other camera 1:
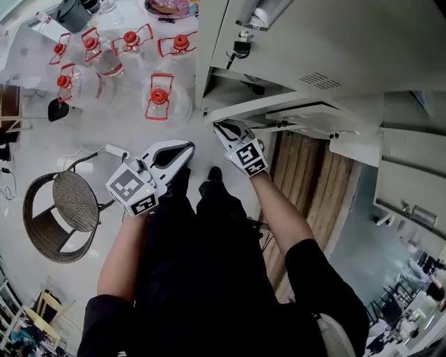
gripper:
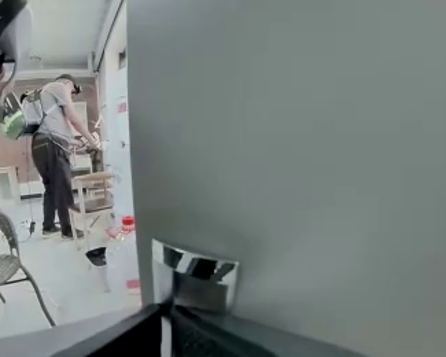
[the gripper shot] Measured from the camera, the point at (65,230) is 175 cm away.
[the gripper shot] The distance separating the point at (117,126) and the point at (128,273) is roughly 90 cm.
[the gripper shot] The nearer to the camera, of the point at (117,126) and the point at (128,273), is the point at (128,273).
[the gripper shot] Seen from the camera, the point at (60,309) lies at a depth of 85 cm.
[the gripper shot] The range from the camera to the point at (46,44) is 245 cm.
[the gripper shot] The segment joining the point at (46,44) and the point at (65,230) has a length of 322 cm.
